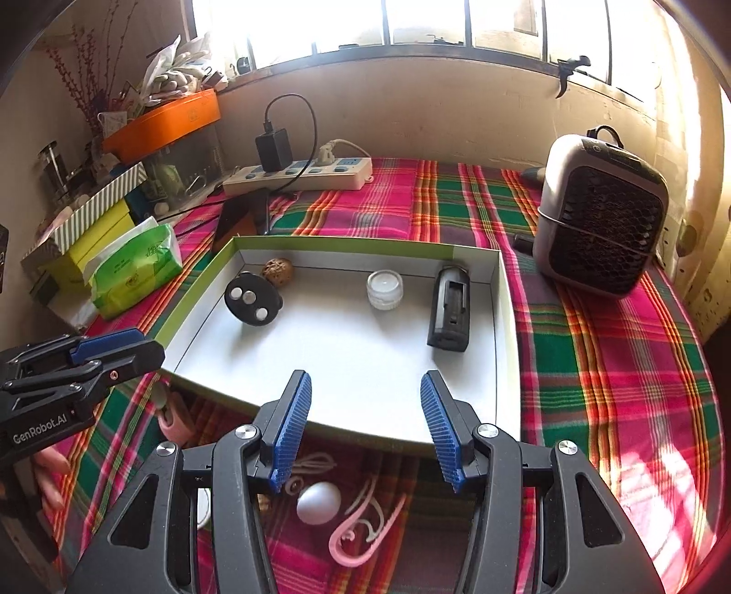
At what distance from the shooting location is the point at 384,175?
0.399 metres

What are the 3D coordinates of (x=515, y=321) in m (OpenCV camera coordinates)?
(0.116, 0.011, 0.193)

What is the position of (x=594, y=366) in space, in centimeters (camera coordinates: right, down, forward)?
(17.1, 4.5, 15.4)

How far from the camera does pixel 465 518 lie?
0.109 meters

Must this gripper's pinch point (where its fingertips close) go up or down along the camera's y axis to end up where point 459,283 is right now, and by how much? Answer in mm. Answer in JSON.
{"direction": "up", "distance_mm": 53}

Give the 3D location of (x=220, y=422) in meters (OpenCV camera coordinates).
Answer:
(-0.096, 0.078, 0.159)

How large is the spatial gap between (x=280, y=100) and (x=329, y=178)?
0.266m

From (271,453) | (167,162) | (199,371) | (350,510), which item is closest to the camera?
(271,453)

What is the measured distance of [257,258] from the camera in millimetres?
259

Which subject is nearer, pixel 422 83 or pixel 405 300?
pixel 405 300

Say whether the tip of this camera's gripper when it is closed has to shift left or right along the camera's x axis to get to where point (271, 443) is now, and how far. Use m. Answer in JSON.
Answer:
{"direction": "left", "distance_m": 0.028}

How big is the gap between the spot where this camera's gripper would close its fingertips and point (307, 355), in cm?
7.4

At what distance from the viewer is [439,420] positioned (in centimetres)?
8.8

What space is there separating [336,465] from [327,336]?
93 mm

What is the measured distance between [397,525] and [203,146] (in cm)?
67.0

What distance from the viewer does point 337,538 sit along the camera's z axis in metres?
0.110

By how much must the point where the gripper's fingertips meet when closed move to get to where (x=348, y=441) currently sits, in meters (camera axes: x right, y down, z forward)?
(-0.009, 0.035, 0.008)

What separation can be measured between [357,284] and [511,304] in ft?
0.404

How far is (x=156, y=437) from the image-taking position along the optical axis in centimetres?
15.1

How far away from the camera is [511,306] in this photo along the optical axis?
0.158 metres

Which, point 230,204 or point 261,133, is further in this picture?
point 261,133

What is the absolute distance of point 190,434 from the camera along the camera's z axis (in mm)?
145

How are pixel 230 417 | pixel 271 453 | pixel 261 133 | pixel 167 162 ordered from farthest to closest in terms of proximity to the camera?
pixel 261 133 > pixel 167 162 > pixel 230 417 > pixel 271 453

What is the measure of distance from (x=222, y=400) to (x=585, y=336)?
0.869 feet

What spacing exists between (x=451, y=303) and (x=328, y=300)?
0.096 m

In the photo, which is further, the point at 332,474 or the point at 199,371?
the point at 199,371

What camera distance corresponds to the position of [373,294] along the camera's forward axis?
0.204 m
